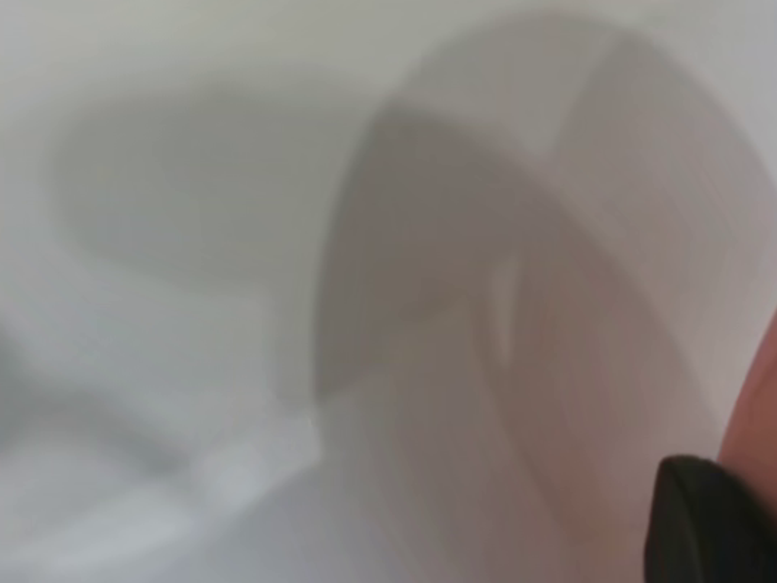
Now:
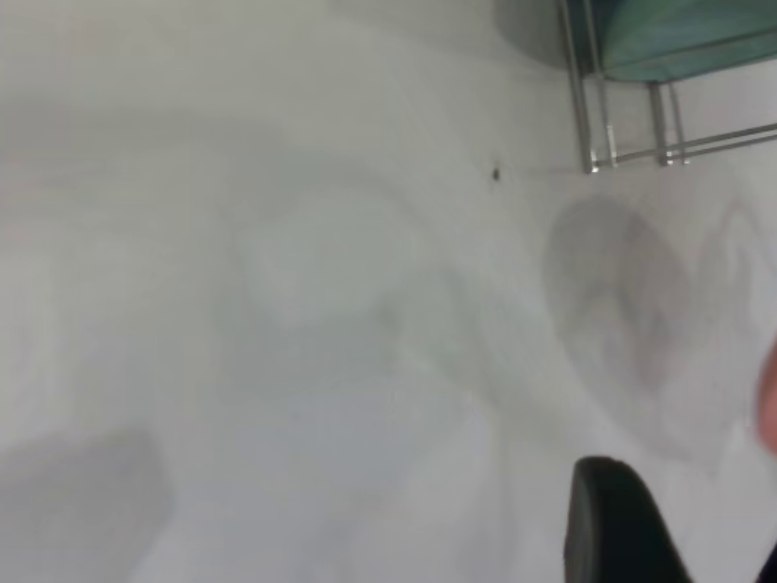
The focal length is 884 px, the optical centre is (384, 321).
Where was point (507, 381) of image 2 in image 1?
out of view
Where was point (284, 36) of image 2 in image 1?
out of view
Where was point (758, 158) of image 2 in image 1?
out of view
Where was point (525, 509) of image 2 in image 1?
out of view
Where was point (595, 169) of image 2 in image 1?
out of view
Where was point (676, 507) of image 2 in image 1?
out of view
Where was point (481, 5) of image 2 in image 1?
out of view
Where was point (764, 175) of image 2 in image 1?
out of view
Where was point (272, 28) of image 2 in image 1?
out of view
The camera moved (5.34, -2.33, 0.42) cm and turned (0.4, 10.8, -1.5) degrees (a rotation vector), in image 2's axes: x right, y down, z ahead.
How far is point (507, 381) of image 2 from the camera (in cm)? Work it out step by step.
Match in image 1: out of view, so can't triangulate
Depth by eye ~ 31.7 cm
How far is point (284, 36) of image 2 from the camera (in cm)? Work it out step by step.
Match in image 1: out of view, so can't triangulate
Depth by eye ~ 23.6 cm
